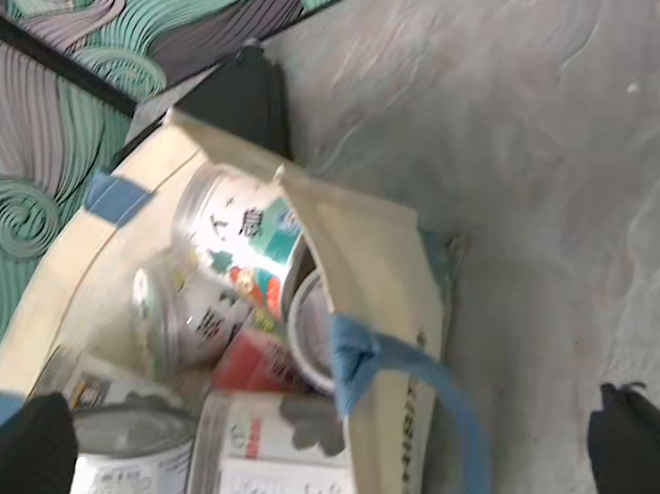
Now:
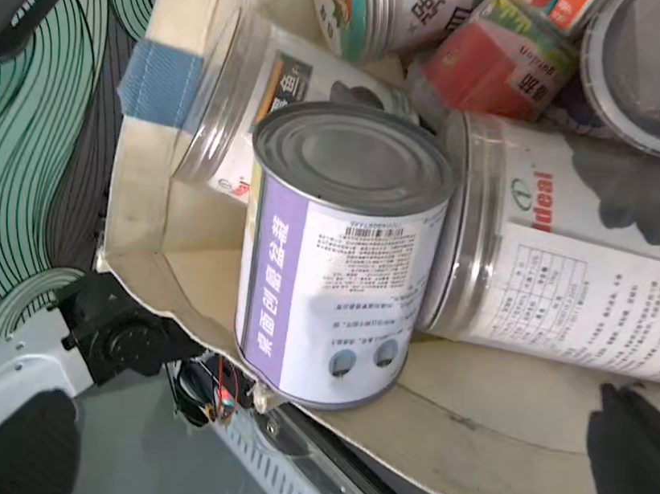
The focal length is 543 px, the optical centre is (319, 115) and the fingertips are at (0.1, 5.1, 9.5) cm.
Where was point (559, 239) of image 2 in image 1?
[262, 465]
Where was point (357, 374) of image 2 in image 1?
out of view
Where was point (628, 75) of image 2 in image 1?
[314, 343]
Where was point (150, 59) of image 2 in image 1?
out of view
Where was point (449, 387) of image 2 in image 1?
out of view
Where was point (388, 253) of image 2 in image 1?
out of view
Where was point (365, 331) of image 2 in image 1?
out of view
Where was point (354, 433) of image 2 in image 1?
out of view
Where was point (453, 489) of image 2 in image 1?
out of view
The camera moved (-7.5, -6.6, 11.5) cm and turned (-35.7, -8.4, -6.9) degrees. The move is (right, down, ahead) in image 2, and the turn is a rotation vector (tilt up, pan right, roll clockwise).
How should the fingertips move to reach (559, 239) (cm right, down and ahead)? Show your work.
Match in image 1: (262, 465)
Lens distortion: small
Without the rotation = (262, 465) rotated by (35.7, 8.4, 6.9) degrees = (331, 84)
Shift in x = 331 − 559 = -228 px
Pixels from centre = 331 − 319 = 12 px
Depth = (focal length × move right − pixels from centre × move ahead) ÷ shift = (543 × (-7.5) − 12 × 11.5) ÷ (-228) = (-4072.5 − 138) ÷ (-228) = -4210.5 ÷ (-228) = 18.5 cm
Right of the camera ≈ 8.2 cm
Down from the camera ≈ 4.0 cm
From the fingertips = (right, down, depth) − fingertips = (8.2, 4.0, 18.5) − (0.1, 5.1, 9.5) = (8.1, -1.1, 9.0) cm
Would closing now pinch that exact spot? no
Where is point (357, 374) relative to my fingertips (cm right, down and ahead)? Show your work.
Match in image 1: out of view, so can't triangulate
Depth by eye ≈ 20.1 cm
Right of the camera ≈ 1.4 cm
Down from the camera ≈ 9.0 cm
From the fingertips = (right, down, depth) − fingertips = (1.4, 9.0, 20.1) − (0.1, 5.1, 9.5) = (1.3, 3.9, 10.6) cm
Would closing now pinch that exact spot? no
